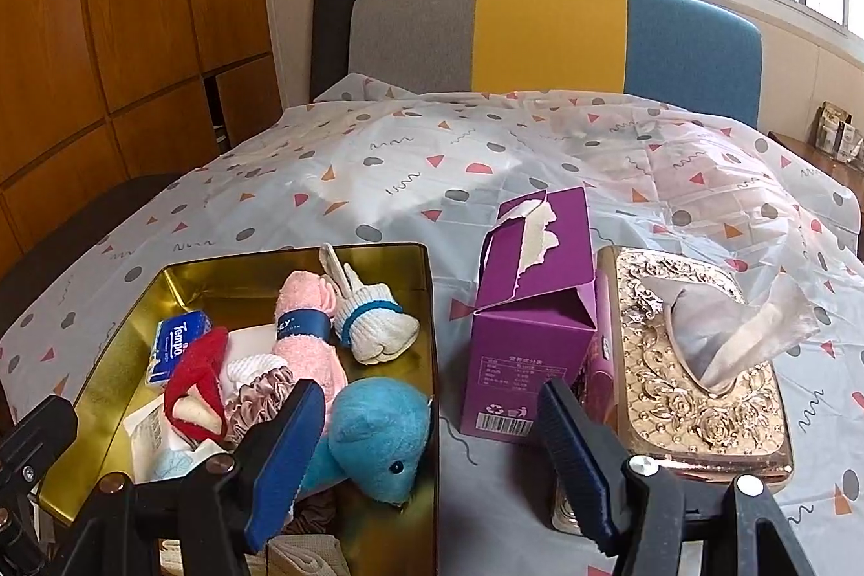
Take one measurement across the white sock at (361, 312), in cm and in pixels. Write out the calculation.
True span ~ 5.4 cm
Opposite edges: (337, 334), (389, 288)
Span in the image = sqrt((389 - 337)**2 + (334 - 288)**2) = 69 px
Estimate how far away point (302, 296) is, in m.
0.291
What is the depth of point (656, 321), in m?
0.191
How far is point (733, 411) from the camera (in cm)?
14.1
